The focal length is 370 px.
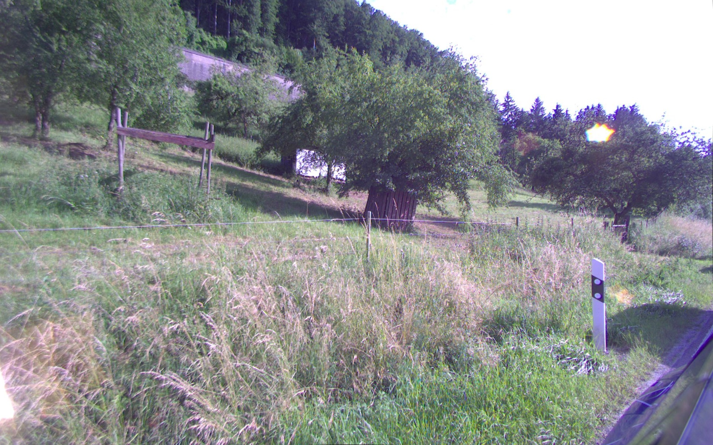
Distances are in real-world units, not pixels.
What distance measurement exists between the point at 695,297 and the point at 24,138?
19700mm

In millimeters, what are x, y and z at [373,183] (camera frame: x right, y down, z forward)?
(679, -1056, 11719)

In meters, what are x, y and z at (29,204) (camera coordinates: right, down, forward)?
(-5.56, -0.24, 6.37)

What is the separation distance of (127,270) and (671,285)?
32.2 ft

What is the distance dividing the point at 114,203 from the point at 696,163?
24.6 m

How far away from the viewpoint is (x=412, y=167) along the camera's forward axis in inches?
500

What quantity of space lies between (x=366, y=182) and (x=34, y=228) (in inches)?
318

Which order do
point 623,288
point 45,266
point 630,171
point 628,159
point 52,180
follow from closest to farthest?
1. point 45,266
2. point 52,180
3. point 623,288
4. point 628,159
5. point 630,171

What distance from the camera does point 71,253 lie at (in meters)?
5.19

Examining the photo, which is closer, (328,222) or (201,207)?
(201,207)

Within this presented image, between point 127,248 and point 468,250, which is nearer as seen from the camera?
point 127,248

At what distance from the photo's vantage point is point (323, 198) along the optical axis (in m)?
17.0

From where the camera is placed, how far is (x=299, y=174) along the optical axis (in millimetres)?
21401

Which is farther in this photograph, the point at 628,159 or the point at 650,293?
the point at 628,159

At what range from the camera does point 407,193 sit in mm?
12837

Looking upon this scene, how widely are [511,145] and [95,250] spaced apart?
7917 cm

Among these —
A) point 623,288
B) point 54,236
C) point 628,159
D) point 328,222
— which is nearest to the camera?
point 54,236

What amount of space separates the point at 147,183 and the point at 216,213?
1.57 meters

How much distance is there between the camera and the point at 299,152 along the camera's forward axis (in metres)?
21.3

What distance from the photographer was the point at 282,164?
1055 inches

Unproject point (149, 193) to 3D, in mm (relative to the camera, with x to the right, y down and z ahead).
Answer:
(-3898, -473, 7123)

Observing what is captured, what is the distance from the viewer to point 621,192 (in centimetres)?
1922

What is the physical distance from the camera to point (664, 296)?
6.60 meters
